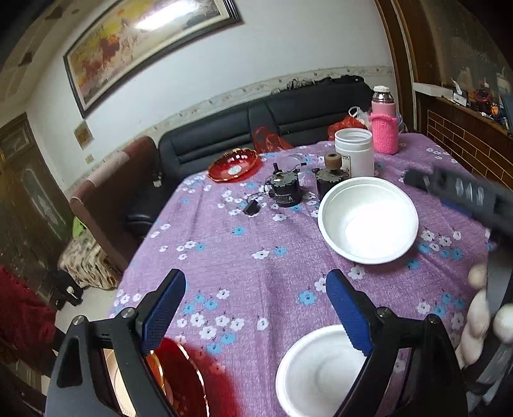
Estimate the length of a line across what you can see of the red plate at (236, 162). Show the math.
True size ≈ 16.6 cm
Edges: (208, 176), (257, 154)
Size in pixels = √((257 - 208)² + (176 - 154)²) = 54 px
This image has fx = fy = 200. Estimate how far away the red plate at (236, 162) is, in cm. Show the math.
Depth = focal length · true size / size in pixels = 200 · 16.6 / 54 = 61.5 cm
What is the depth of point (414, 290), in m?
0.186
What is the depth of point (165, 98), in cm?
137.5
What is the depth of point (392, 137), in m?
0.394
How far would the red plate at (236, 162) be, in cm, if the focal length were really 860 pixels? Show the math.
Depth = focal length · true size / size in pixels = 860 · 16.6 / 54 = 264.4 cm
